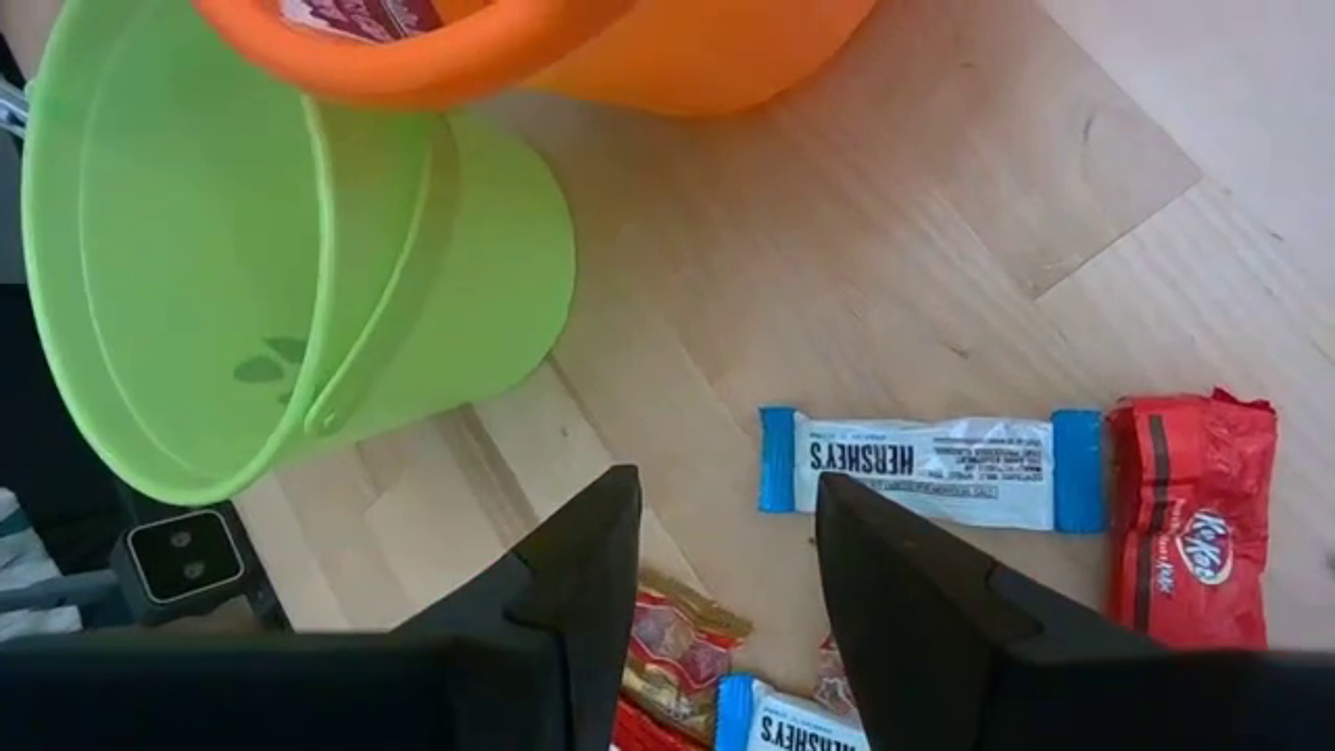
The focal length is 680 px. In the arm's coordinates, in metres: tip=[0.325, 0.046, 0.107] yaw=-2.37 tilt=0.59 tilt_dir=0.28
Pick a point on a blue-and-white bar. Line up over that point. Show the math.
Blue-and-white bar: pixel (929, 462)
Spot straight below the gripper: (886, 417)
Gap right in the picture ≈ 0.012 m
Gap up in the picture ≈ -0.012 m
Picture right, in the arm's axes = (cos(yaw), sin(yaw)) = (cos(-2.37), sin(-2.37)) = (-0.717, -0.697)
Picture up, in the arm's axes = (-sin(yaw), cos(yaw)) = (0.697, -0.717)
Move = gap right * picture right + gap up * picture up = 0.012 * (-0.717, -0.697) + (-0.012) * (0.697, -0.717) = (-0.017, 0.000) m
Goal = tip + move = (0.325, 0.046) + (-0.017, 0.000) = (0.308, 0.046) m
Length of the move = sqrt((-0.017)^2 + 0.000^2) = 0.017 m
Already lined up (within 0.02 m)? 0.017 < 0.02, so yes
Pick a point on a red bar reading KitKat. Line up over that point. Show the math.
Red bar reading KitKat: pixel (1192, 518)
Spot straight below the gripper: (886, 417)
Gap right in the picture ≈ 0.072 m
Gap up in the picture ≈ -0.017 m
Picture right, in the arm's axes = (cos(yaw), sin(yaw)) = (cos(-2.37), sin(-2.37)) = (-0.717, -0.697)
Picture up, in the arm's axes = (-sin(yaw), cos(yaw)) = (0.697, -0.717)
Move = gap right * picture right + gap up * picture up = 0.072 * (-0.717, -0.697) + (-0.017) * (0.697, -0.717) = (-0.063, -0.038) m
Goal = tip + move = (0.325, 0.046) + (-0.063, -0.038) = (0.262, 0.008) m
Length of the move = sqrt((-0.063)^2 + (-0.038)^2) = 0.074 m
Already lined up (within 0.02 m)? 0.074 >= 0.02, so no
